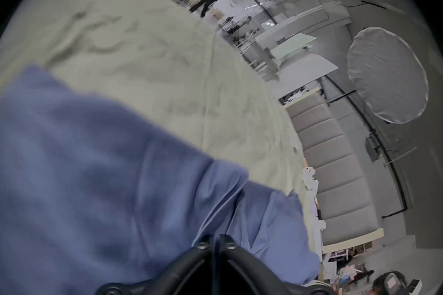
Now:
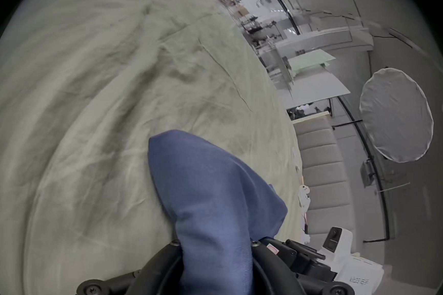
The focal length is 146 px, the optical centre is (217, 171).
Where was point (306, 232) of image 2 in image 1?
[320, 218]
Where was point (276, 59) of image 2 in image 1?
[259, 52]
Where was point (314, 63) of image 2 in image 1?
[297, 48]
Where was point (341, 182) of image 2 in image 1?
[347, 156]
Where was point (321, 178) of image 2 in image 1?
[325, 156]
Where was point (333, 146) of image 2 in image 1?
[331, 121]
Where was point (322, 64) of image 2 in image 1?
[305, 47]
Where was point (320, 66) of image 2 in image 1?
[303, 49]
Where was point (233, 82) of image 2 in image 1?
[180, 54]
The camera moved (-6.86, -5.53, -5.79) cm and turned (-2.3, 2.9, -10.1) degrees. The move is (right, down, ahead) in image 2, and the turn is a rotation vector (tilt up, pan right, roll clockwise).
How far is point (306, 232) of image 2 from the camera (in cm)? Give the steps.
In image 1: (320, 218)
Lens distortion: too large to triangulate
Depth ≈ 77.3 cm
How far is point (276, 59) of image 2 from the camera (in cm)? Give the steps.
In image 1: (259, 52)
Lens distortion: too large to triangulate
Depth ≈ 239.9 cm
